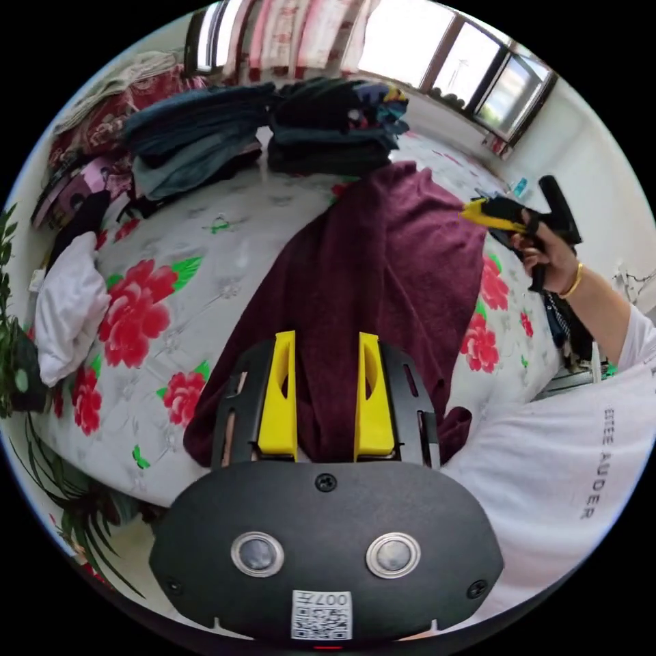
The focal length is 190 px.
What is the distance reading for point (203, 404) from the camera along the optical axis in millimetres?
227

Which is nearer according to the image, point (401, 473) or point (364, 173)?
point (401, 473)

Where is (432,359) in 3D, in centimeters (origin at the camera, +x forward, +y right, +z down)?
(30.8, 17.8, 4.4)

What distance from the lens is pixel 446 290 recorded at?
0.356 meters

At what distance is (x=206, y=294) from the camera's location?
0.936ft

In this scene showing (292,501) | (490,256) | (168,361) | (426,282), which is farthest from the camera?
(490,256)

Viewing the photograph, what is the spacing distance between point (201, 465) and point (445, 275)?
0.561m

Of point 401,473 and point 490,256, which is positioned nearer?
point 401,473

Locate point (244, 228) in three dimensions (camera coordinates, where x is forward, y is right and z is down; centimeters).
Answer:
(34.4, -18.0, -22.0)

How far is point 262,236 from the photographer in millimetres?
342

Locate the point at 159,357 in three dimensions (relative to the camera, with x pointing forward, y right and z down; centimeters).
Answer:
(23.9, -27.9, 3.8)

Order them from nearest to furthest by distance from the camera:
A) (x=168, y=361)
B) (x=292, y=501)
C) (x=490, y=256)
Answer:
(x=292, y=501) → (x=168, y=361) → (x=490, y=256)

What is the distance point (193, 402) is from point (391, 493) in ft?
0.963

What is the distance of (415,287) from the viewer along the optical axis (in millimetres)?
343

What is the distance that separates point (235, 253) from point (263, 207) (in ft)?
0.499

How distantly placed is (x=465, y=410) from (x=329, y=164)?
2.307 ft

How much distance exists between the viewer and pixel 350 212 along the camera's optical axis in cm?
35.9

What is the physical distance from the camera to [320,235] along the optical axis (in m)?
0.344

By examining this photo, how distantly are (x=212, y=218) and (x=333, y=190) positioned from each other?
0.316 metres

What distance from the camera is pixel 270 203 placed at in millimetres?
383

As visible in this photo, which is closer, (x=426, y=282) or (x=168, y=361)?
(x=168, y=361)

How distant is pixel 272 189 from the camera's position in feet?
1.326

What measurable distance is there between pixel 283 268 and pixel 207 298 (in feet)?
0.466
